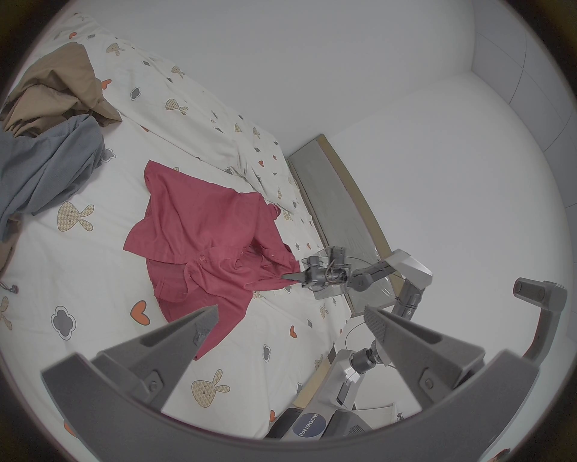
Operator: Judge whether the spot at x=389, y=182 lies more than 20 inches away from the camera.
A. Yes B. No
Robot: A. Yes
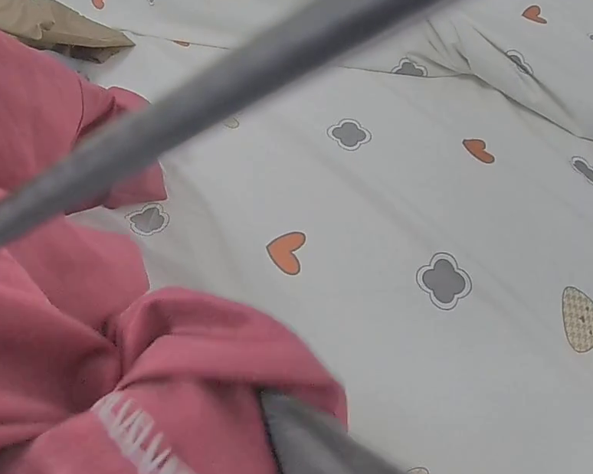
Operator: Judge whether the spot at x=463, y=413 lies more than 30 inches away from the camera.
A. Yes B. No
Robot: B. No
